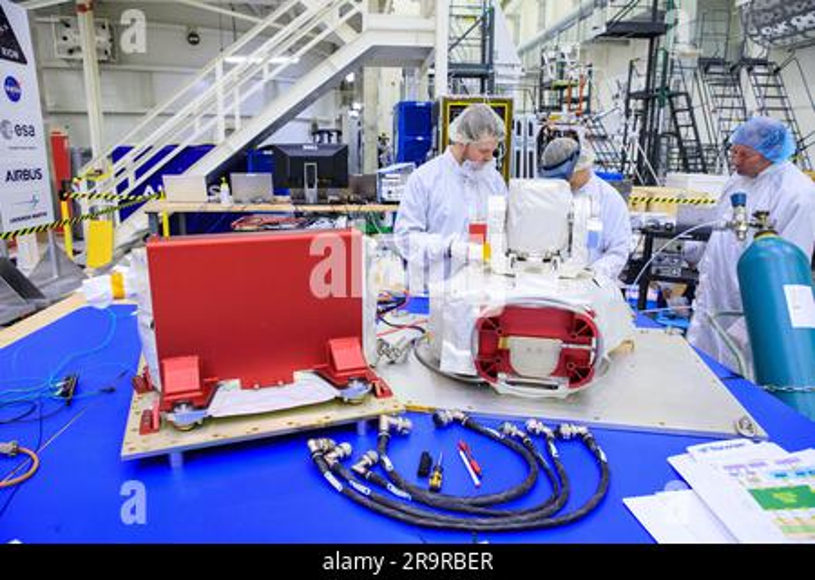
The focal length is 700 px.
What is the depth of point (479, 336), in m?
1.899
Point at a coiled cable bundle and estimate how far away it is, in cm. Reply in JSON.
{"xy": [457, 506], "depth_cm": 153.3}
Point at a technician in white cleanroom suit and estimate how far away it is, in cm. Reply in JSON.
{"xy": [451, 193], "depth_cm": 301.9}
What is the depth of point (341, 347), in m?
1.896
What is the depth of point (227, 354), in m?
1.821
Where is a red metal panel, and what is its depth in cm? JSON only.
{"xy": [256, 299], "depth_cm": 181.0}
